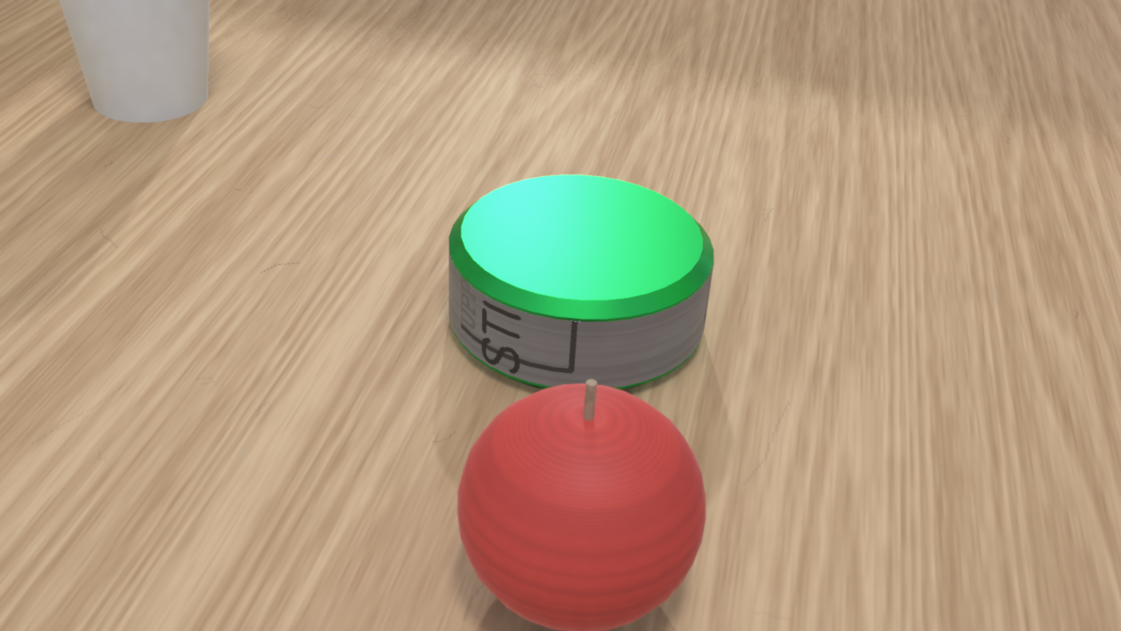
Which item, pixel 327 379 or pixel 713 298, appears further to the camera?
pixel 713 298

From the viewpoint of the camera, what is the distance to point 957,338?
16.39 inches

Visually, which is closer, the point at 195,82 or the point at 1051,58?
the point at 195,82

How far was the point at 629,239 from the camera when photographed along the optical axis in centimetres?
39.1

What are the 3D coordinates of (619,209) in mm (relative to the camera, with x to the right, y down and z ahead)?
(19, -35, 406)

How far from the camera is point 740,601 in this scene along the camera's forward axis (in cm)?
31.4

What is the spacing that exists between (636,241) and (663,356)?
0.127 ft

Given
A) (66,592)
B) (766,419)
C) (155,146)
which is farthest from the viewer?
(155,146)

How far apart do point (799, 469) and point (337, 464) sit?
0.133 meters

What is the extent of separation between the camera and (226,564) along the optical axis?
31.6 centimetres

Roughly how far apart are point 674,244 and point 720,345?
0.131ft

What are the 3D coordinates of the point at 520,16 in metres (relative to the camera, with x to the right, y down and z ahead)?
(-0.020, -0.155, 0.637)

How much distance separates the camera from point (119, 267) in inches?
16.78

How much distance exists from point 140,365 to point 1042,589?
0.269 meters

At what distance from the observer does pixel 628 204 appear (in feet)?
1.342

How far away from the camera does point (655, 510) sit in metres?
0.275

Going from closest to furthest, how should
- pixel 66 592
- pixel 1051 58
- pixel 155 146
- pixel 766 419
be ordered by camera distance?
pixel 66 592 < pixel 766 419 < pixel 155 146 < pixel 1051 58

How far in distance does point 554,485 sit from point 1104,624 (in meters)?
0.152

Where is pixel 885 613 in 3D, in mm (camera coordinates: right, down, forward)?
(83, 76, 313)

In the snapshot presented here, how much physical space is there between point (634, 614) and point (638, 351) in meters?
0.104

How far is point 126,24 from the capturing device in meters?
0.486

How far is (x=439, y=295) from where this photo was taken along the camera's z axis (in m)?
0.422
